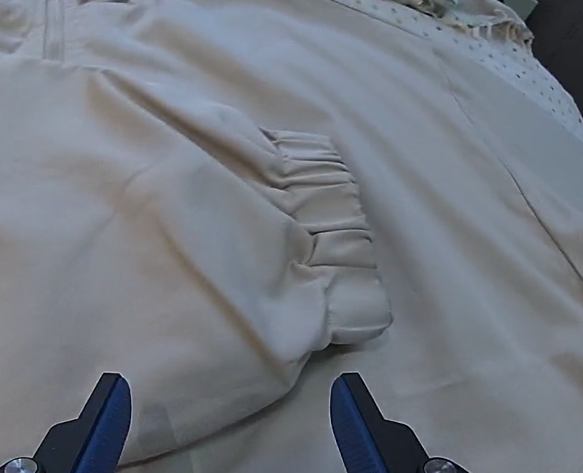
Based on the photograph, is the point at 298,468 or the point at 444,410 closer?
the point at 298,468

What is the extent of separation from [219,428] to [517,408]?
0.150 meters

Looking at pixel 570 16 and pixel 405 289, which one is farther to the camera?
pixel 570 16

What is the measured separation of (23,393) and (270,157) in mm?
143

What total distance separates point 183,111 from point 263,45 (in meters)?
0.119

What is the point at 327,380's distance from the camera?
16.4cm

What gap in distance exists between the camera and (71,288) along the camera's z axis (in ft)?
0.501

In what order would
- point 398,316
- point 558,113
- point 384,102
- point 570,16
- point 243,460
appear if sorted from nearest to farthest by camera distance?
point 243,460 → point 398,316 → point 384,102 → point 558,113 → point 570,16

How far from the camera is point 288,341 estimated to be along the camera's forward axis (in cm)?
15.2

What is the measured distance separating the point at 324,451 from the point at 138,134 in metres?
0.158

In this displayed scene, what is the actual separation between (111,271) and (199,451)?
7.5 centimetres

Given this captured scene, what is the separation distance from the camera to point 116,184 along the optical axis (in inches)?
7.09

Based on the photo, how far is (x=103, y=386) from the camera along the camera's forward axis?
0.097 metres

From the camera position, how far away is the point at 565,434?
19.6 cm

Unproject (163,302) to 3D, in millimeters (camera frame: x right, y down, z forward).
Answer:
(-45, 23, 151)

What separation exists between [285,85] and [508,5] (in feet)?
4.459

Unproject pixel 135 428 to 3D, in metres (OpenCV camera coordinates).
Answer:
(-0.048, 0.061, 0.126)

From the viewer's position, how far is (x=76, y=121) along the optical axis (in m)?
0.198

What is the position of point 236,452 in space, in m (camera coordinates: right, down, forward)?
(-0.017, 0.073, 0.138)

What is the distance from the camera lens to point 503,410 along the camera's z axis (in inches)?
7.42

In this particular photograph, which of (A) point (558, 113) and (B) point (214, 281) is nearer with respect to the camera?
(B) point (214, 281)

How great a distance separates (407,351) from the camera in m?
0.188

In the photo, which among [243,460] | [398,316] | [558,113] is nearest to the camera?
[243,460]
